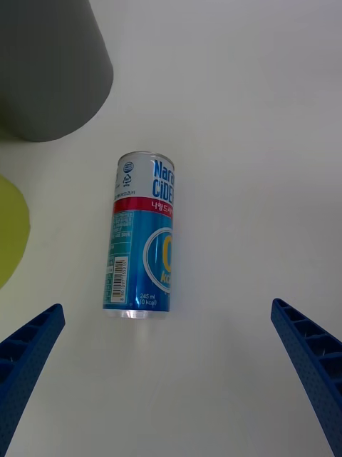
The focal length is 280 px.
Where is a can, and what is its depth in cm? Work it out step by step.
Position in the image: (142, 233)
Opposite edges: (134, 318), (151, 152)
Size in the image = sqrt((151 - 134)**2 + (318 - 152)**2) = 167 px
Real size ~ 13.3 cm
Distance from the camera = focal length * real size / size in the image = 280 * 13.3 / 167 = 22.3 cm
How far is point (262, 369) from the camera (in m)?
0.210
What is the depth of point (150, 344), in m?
0.235
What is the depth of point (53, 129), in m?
0.311
